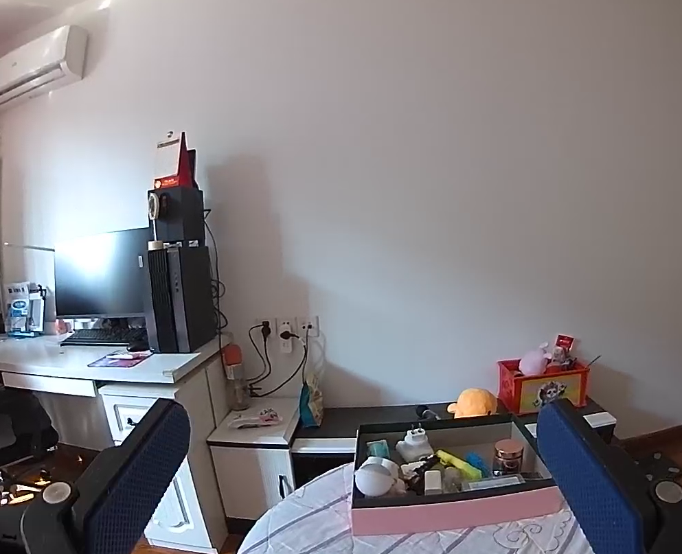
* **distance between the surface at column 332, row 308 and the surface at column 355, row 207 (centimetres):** 41.6
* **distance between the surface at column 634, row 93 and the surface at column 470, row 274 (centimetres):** 125.8
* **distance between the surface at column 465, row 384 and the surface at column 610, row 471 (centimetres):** 172.2
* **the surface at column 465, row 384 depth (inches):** 66.1
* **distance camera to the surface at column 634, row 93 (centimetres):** 154.1
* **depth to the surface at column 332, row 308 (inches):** 67.2
